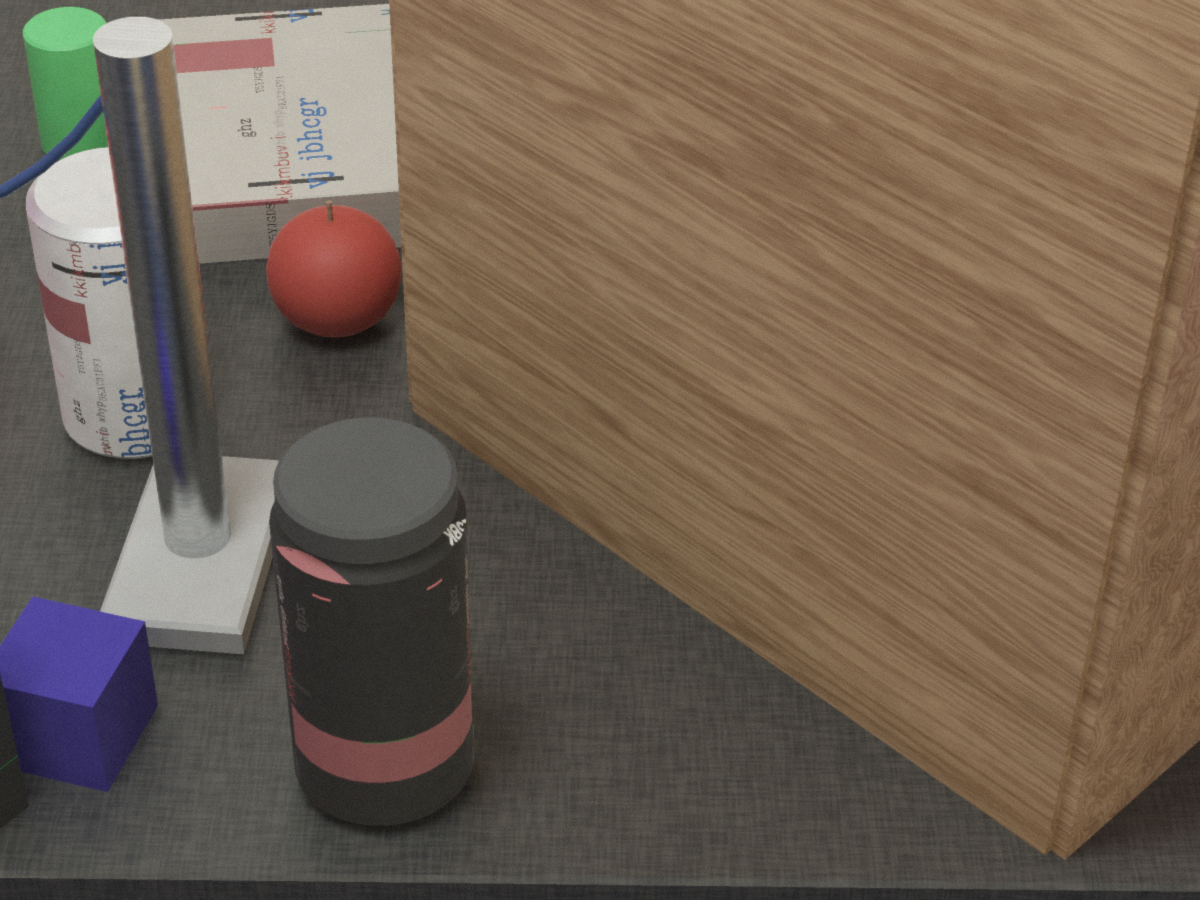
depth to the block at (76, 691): 88.3 centimetres
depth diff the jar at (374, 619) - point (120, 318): -17.5 centimetres
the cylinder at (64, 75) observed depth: 118.5 centimetres
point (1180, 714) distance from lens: 90.3 centimetres
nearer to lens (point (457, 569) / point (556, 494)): Point (457, 569)
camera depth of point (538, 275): 95.6 centimetres
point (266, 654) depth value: 96.2 centimetres
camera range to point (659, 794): 91.0 centimetres
